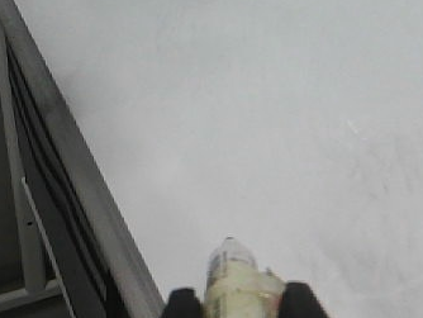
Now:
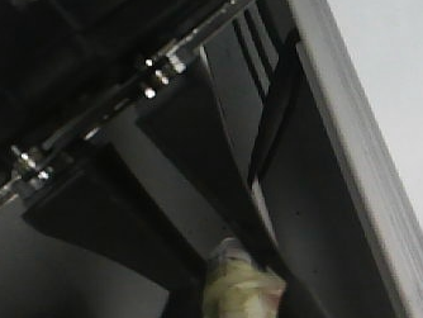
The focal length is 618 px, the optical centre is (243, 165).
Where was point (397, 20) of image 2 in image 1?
[162, 196]
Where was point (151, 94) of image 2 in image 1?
moved
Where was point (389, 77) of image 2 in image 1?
[161, 244]
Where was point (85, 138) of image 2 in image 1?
moved
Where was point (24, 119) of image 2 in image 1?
moved
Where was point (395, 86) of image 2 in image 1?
[166, 250]
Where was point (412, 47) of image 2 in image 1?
[175, 215]
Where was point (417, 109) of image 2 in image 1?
[184, 266]
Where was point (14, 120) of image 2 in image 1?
moved
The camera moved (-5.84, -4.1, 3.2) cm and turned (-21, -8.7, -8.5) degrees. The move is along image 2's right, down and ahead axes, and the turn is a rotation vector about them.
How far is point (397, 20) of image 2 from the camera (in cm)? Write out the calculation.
Same point in image 1: (162, 196)
Lens distortion: small
With the camera's turn undone = (162, 196) rotated by (21, 8.7, 8.5) degrees = (269, -42)
Shift in x = 269 − 397 = -128 px
Pixels from centre = 269 − 243 = 26 px
Depth = (focal length × move right − pixels from centre × move ahead) / shift = (618 × (-5.84) − 26 × 3.2) / (-128) = (-3609.12 − 83.2) / (-128) = -3692.32 / (-128) = 28.8 cm
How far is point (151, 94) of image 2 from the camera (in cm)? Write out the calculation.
Same point in image 1: it moved, so can't triangulate
Estimated depth ≈ 15.5 cm
